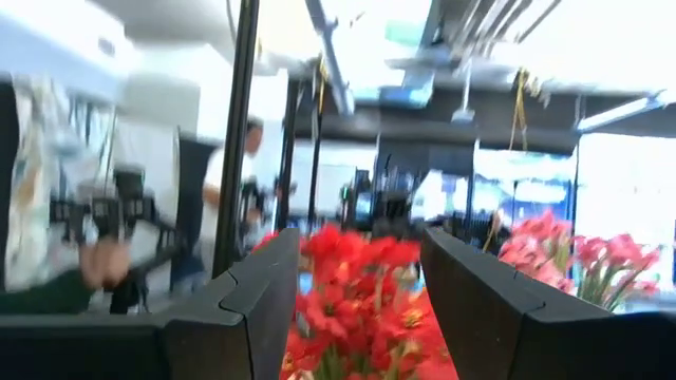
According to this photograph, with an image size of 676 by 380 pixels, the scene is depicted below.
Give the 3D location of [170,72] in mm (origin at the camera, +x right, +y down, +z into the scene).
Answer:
(-1911, -1322, 3922)

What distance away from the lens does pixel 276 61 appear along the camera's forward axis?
13.858 feet

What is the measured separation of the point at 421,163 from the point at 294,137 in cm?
166.1

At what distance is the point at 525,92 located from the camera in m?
4.31

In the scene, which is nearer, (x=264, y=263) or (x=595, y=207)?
(x=264, y=263)

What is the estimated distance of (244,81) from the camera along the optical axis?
0.81m

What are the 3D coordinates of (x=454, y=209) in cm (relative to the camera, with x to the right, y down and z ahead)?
(148.4, 28.2, 430.5)

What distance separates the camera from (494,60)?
12.539ft

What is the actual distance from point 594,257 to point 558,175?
168.92 inches

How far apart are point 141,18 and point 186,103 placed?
98.9 cm

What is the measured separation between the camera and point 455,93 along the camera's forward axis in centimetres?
442.6

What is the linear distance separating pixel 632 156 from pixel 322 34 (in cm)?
381.5

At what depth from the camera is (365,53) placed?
3.96m

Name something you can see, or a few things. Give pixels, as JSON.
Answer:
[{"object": "red blossoms", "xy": [354, 290]}]

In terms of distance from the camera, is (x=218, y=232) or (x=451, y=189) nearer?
(x=218, y=232)

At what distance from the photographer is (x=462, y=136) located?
437.7 cm

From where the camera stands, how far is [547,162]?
4.20m

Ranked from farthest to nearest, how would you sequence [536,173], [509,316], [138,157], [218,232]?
[536,173], [138,157], [218,232], [509,316]
